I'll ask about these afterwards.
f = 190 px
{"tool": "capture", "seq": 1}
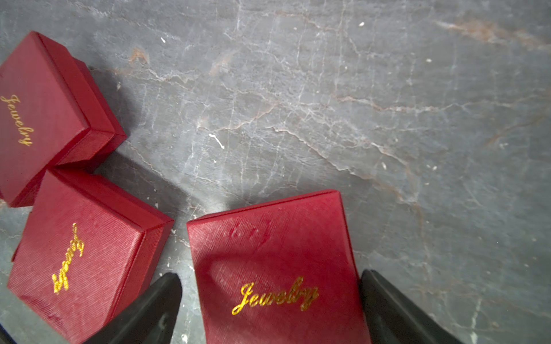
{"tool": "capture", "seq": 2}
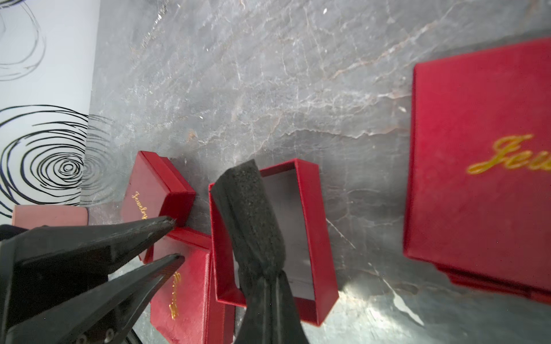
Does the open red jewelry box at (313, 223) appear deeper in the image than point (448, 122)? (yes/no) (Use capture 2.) yes
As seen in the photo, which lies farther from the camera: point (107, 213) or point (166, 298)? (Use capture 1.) point (107, 213)
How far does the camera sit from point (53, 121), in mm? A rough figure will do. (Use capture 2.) 501 mm
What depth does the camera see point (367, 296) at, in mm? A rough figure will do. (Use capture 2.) 113 mm
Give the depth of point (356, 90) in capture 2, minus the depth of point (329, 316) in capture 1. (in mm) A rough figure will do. 33 mm
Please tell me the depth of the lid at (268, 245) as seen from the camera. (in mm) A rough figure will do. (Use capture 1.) 96 mm
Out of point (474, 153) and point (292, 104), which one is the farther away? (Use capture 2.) point (292, 104)
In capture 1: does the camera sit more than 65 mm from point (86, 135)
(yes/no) yes
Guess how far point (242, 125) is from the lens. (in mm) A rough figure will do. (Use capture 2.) 179 mm
